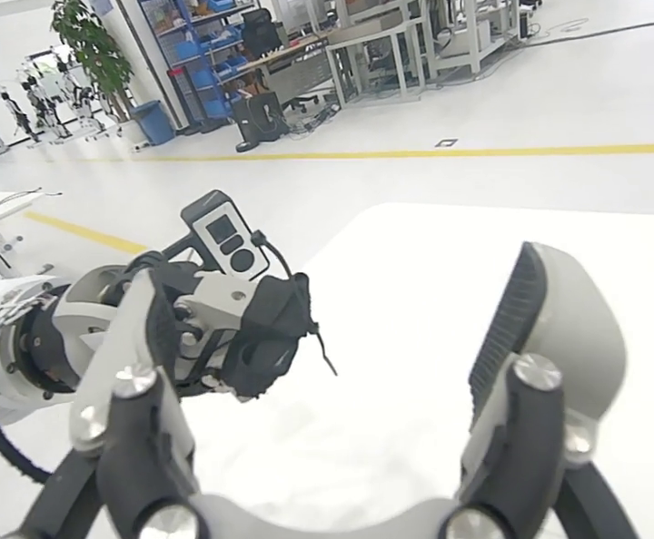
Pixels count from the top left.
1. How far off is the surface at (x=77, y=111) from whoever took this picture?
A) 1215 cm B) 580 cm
B) 580 cm
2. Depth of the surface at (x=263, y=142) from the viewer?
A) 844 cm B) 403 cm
B) 403 cm
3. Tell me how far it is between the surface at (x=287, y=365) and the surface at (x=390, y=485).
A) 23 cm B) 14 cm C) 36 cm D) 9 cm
A) 23 cm
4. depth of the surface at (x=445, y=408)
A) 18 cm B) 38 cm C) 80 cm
B) 38 cm
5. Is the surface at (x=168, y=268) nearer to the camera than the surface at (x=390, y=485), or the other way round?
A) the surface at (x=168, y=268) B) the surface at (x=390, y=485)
A) the surface at (x=168, y=268)
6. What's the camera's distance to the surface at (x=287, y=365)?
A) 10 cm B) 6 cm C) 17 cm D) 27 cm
C) 17 cm
